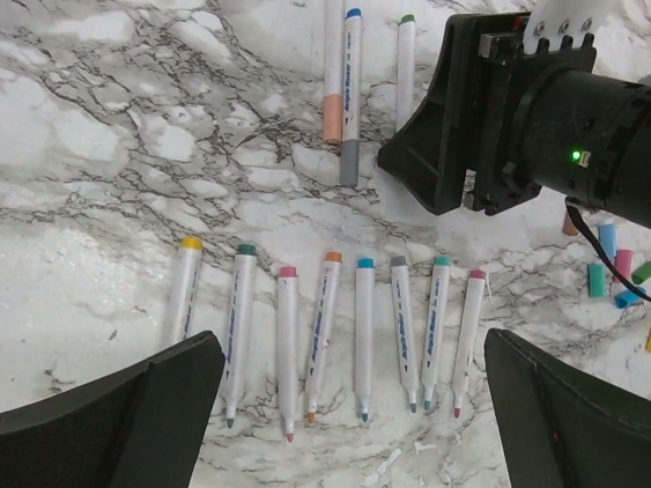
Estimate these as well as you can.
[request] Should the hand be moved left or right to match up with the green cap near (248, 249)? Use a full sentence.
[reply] Relative to the gripper, the green cap near (248, 249) is on the left.
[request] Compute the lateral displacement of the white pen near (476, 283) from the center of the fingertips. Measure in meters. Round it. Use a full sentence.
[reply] Lining my fingers up with the white pen near (476, 283) takes a sideways move of 0.09 m right.
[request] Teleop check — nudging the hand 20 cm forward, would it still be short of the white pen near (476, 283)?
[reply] nope
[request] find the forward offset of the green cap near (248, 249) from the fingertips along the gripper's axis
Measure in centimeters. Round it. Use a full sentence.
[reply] Along where the gripper points, the separation between its tips and the green cap near (248, 249) is 11 cm.
